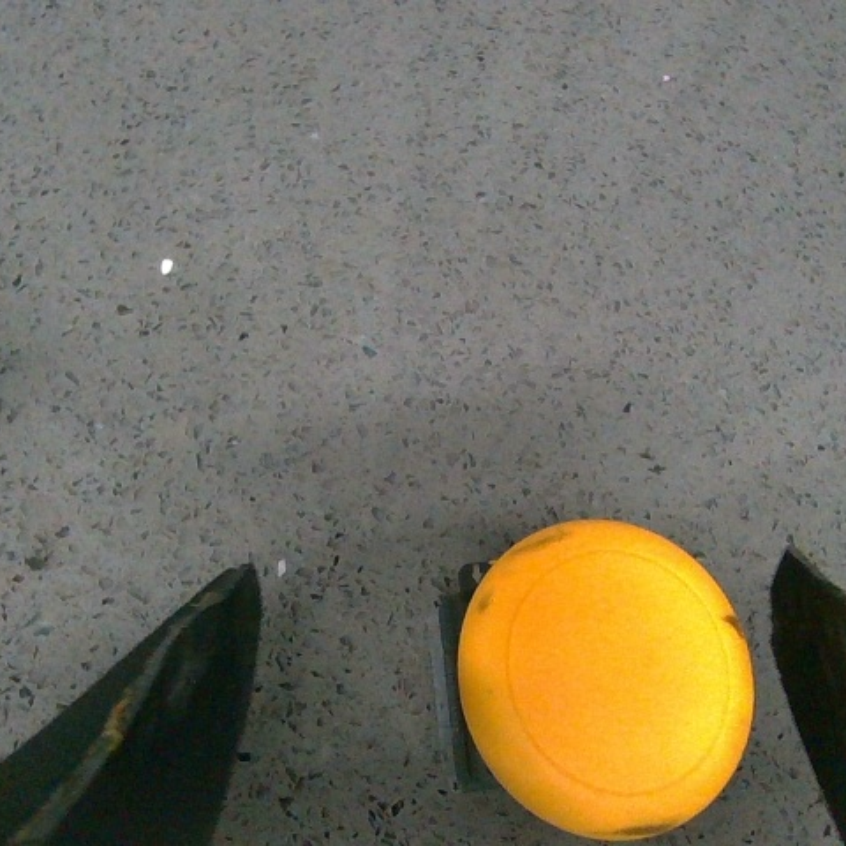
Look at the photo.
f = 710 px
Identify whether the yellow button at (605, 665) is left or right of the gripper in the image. Right
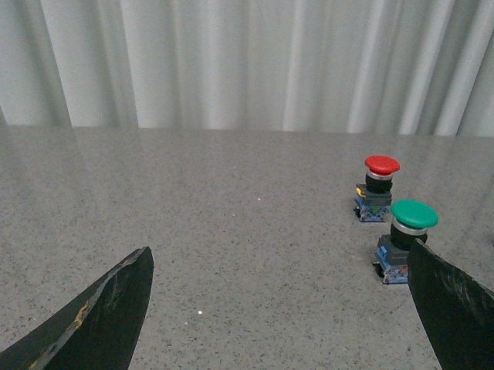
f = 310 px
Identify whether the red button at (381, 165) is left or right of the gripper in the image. Right
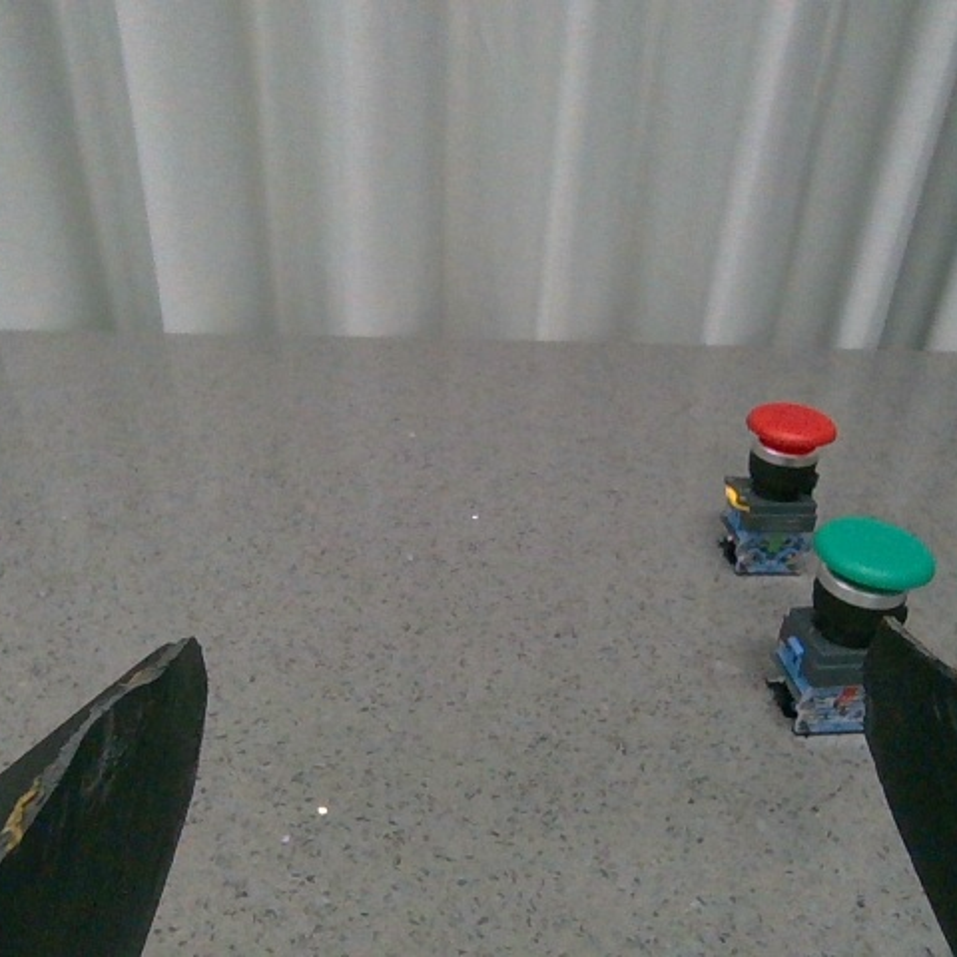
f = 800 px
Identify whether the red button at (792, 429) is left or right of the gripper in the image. Right
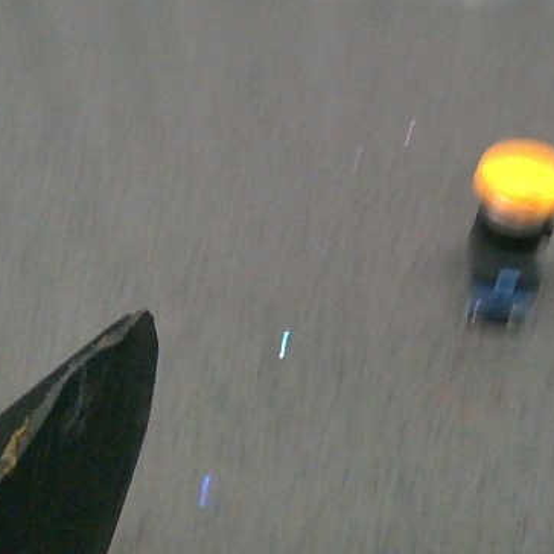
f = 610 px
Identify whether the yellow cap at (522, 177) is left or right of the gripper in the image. Right
